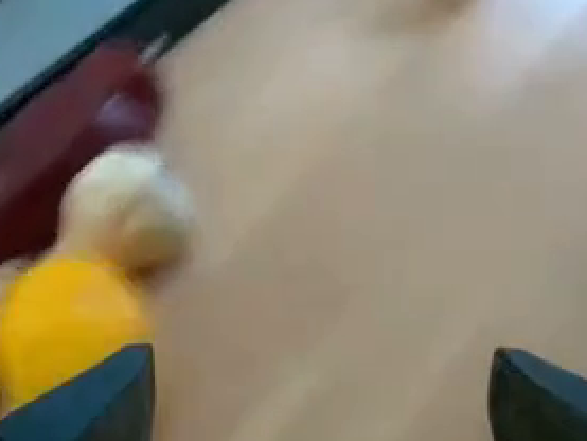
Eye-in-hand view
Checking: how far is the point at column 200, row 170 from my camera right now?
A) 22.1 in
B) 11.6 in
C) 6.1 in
B)
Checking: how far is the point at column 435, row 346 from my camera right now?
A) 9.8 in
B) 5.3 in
A)
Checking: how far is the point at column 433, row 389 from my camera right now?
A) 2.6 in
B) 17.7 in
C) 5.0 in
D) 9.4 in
D)
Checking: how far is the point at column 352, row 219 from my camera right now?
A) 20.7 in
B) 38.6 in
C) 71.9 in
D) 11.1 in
D)
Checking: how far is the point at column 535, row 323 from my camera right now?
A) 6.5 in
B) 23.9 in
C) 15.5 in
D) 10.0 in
D)
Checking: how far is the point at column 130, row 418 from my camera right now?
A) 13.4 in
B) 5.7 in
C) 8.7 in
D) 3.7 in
D)
